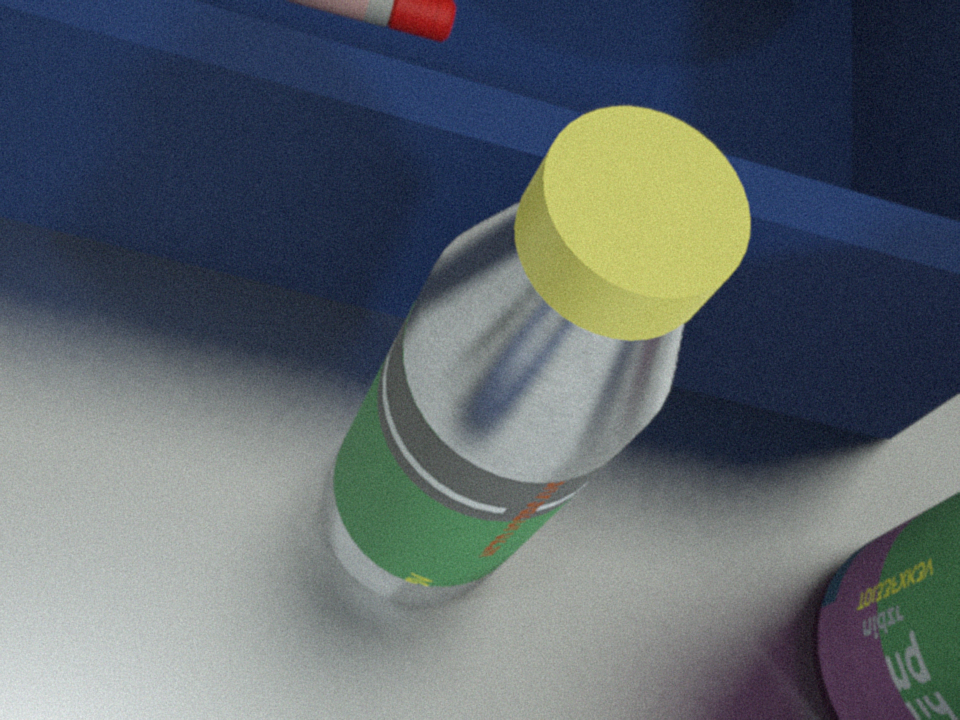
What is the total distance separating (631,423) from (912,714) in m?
0.112

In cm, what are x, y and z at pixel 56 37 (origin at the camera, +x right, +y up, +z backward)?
(-7.6, 5.8, -24.1)

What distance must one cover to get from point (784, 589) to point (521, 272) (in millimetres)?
155

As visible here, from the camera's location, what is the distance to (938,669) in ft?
0.866

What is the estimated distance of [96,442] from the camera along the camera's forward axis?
0.284 m

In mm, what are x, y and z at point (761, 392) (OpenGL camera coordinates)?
(69, -8, -327)

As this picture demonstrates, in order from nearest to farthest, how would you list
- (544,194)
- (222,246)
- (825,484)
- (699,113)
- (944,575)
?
(544,194), (944,575), (222,246), (825,484), (699,113)

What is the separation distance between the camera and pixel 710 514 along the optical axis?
1.043ft

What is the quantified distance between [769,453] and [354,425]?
0.117 m

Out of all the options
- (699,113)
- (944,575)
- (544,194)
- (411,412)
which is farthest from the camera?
(699,113)

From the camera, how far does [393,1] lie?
293 mm

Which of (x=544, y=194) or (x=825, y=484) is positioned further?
(x=825, y=484)

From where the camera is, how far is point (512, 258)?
0.193m

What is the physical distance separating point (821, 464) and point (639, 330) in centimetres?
16.4

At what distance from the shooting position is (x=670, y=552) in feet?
1.020

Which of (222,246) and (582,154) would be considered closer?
(582,154)

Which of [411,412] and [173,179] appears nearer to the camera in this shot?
[411,412]

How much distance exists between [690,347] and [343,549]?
0.306ft

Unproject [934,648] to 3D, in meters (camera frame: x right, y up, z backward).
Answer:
(0.089, -0.057, -0.264)

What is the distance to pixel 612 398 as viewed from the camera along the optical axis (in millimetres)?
201

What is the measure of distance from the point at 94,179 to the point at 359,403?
0.075 m

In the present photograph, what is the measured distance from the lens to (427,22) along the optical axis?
0.294m

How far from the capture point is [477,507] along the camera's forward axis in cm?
23.2
